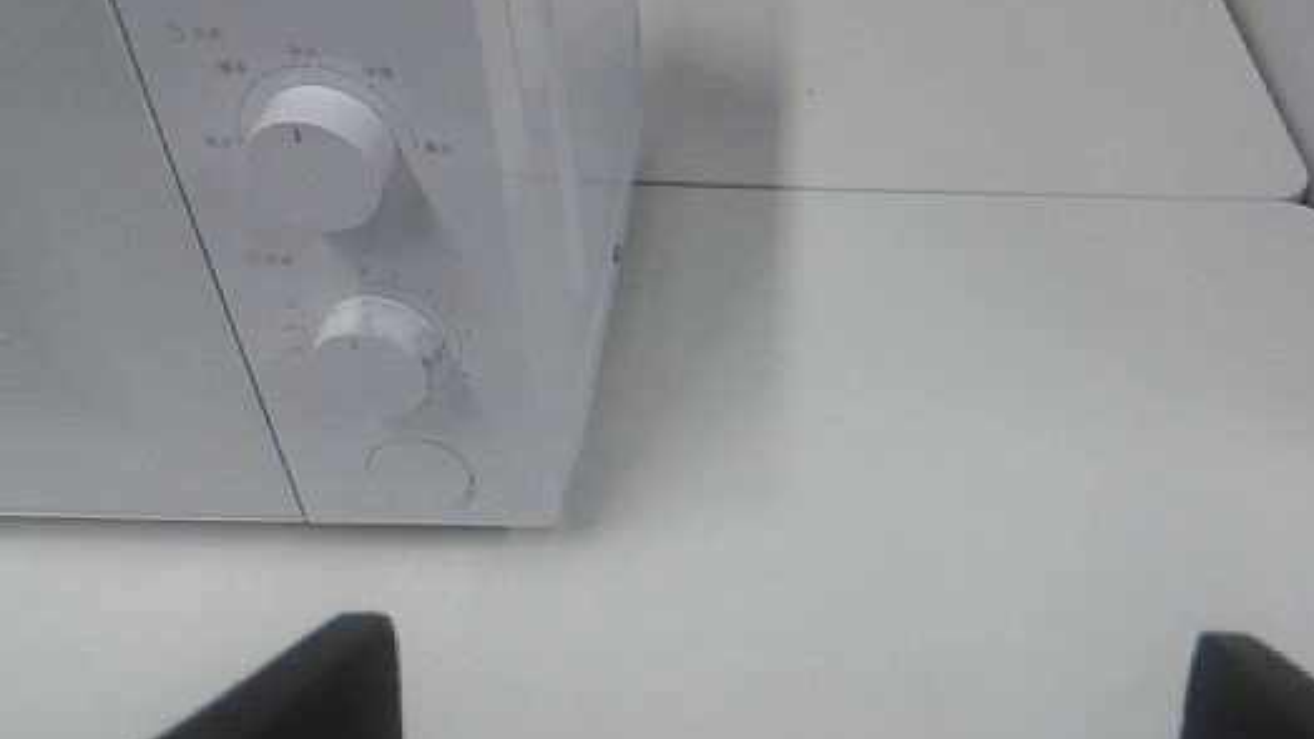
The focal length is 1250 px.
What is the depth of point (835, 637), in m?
0.450
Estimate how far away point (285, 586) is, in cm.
46.1
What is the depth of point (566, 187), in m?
0.445
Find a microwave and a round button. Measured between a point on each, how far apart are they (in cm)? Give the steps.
Microwave: at (320, 66), depth ~ 33.5 cm
Round button: at (320, 154), depth ~ 33.5 cm
Offset across the image ~ 2.3 cm
Depth offset = 33.5 - 33.5 = 0.0 cm
Straight-line distance = sqrt(offset across the image**2 + depth offset**2) = sqrt(2.3**2 + 0.0**2) = 2.3 cm
